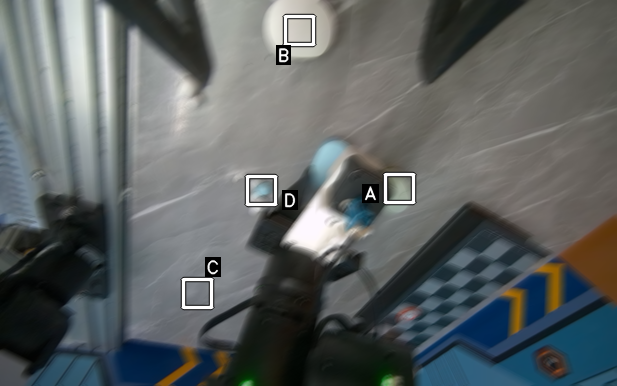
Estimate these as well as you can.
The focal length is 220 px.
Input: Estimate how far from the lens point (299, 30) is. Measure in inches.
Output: 7.3 in
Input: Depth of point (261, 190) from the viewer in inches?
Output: 11.0 in
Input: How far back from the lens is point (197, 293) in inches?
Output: 15.8 in
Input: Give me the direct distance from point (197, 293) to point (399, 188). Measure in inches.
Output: 15.5 in
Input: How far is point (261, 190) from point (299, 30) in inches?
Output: 6.6 in
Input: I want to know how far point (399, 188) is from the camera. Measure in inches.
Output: 10.8 in
